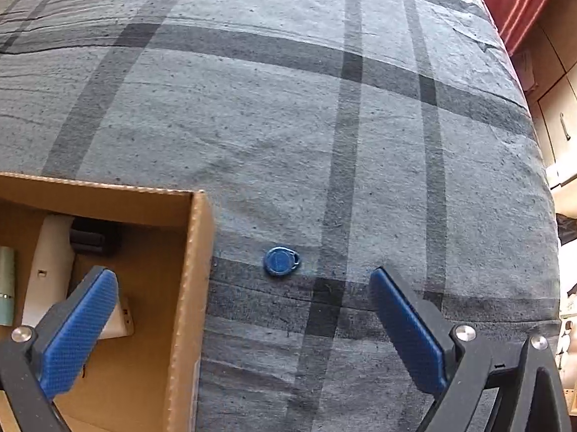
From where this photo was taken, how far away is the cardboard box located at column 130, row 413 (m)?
0.209

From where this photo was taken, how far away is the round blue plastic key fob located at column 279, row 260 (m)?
0.272

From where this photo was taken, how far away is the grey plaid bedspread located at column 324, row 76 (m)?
0.366

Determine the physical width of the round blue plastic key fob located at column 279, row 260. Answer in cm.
3.0

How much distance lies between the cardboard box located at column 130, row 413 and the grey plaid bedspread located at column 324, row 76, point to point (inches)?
17.1

